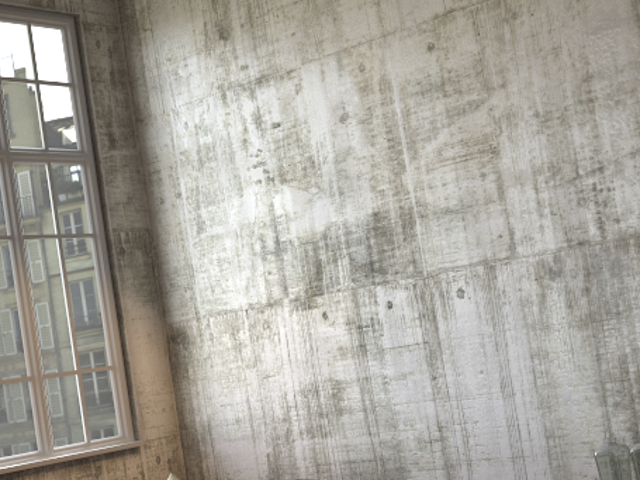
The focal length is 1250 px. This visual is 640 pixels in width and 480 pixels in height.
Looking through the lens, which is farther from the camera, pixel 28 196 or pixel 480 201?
pixel 28 196

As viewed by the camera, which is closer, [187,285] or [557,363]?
[557,363]

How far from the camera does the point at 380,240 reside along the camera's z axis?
8654mm

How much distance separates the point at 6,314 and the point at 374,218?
2.76 m

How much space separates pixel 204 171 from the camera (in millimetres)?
9766

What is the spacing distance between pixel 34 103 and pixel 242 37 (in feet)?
5.45

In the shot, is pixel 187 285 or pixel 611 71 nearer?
pixel 611 71

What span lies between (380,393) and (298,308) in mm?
939

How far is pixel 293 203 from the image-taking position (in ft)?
30.1

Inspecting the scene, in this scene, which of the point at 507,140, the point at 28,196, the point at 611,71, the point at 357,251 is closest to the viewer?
the point at 611,71

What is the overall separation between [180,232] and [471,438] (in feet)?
10.1

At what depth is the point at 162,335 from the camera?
33.1 ft

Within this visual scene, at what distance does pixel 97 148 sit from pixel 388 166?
261 cm

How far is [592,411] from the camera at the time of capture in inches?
299

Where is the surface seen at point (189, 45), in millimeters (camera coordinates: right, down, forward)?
(-1004, -1494, 9829)

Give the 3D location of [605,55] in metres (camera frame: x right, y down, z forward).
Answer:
(1.72, -1.11, 7.50)

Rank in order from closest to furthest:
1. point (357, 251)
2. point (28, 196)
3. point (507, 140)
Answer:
point (507, 140), point (357, 251), point (28, 196)

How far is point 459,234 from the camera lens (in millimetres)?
8221

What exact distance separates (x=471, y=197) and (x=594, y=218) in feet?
2.98

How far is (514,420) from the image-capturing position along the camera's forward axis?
26.2ft

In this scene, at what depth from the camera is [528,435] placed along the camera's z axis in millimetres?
7906

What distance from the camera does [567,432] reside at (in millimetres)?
7721

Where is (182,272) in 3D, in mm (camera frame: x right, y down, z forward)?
(-1087, 260, 9960)
